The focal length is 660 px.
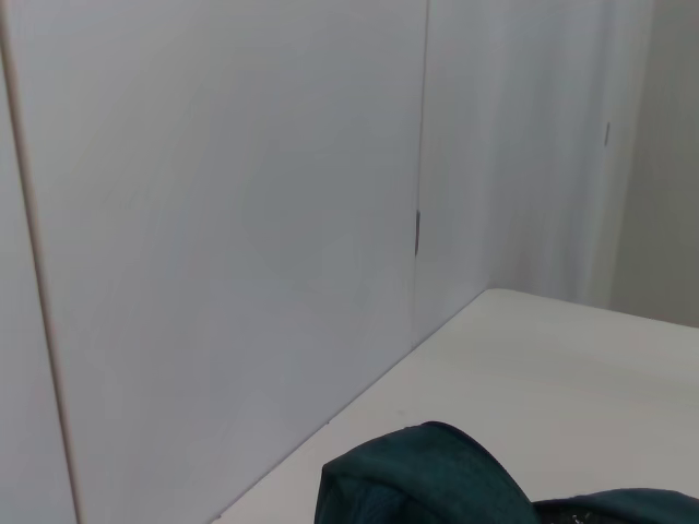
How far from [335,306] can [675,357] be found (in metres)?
0.398

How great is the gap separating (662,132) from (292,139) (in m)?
1.329

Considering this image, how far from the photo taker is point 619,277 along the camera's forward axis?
5.424 ft

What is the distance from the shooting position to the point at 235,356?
427 mm

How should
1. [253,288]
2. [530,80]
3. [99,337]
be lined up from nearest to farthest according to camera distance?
1. [99,337]
2. [253,288]
3. [530,80]

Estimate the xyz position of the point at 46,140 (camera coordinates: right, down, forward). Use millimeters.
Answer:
(-126, -53, 286)

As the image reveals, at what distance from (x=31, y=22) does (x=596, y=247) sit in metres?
1.296

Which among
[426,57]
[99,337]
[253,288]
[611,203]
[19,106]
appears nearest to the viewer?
[19,106]

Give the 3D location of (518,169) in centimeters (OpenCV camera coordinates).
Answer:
(22.0, -12.0, 83.8)

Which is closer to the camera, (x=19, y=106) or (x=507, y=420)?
(x=19, y=106)

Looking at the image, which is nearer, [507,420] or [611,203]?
[507,420]

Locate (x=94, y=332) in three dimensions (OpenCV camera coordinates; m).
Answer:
(-0.121, 0.033, 0.328)

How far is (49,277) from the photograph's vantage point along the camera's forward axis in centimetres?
30.1

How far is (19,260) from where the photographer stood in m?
0.287

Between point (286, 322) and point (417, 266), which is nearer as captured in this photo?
point (286, 322)

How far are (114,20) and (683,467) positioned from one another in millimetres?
502

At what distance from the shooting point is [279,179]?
0.426m

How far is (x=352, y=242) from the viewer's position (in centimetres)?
52.2

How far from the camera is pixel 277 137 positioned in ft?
1.364

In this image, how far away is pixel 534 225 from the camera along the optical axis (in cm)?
95.7

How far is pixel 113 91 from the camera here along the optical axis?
0.308 m

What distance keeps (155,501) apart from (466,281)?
46.7cm

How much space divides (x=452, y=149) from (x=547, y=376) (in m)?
0.239
